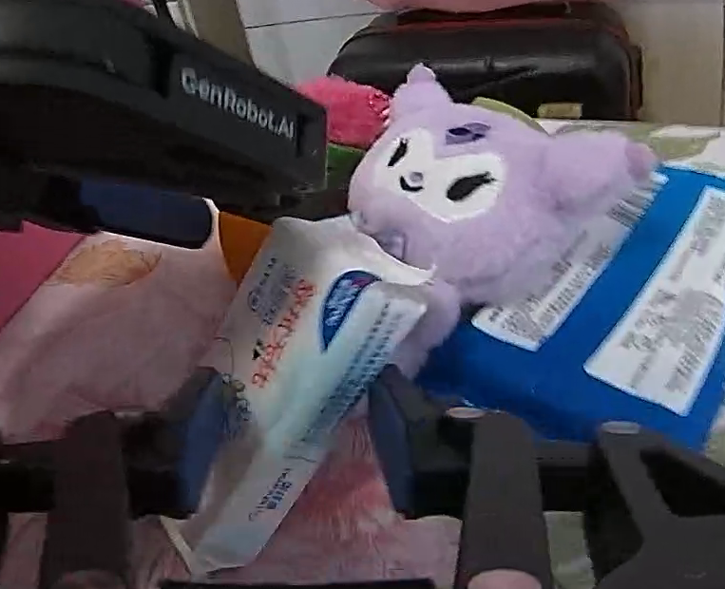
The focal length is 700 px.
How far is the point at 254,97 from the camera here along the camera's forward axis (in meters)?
0.133

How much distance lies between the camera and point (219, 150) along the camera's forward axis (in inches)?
5.03

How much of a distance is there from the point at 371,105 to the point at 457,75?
20.09 inches

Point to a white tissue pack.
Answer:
(313,357)

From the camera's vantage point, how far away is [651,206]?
0.210 metres

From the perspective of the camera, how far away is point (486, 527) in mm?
70

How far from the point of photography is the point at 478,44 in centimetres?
72.7

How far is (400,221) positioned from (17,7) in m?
0.122

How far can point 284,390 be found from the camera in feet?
0.409

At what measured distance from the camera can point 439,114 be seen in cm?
21.5

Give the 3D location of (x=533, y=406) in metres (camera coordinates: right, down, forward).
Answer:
(0.042, 0.028, 0.170)

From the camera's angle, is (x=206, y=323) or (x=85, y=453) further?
(x=206, y=323)

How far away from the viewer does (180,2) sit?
111.1cm

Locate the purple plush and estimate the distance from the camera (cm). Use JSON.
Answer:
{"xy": [472, 197], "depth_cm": 18.3}

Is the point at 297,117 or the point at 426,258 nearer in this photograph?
the point at 297,117

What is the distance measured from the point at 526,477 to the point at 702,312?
0.381 ft

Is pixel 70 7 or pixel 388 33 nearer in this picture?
pixel 70 7

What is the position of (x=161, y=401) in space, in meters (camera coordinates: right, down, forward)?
(-0.061, 0.034, 0.212)

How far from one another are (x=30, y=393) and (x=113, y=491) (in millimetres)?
170
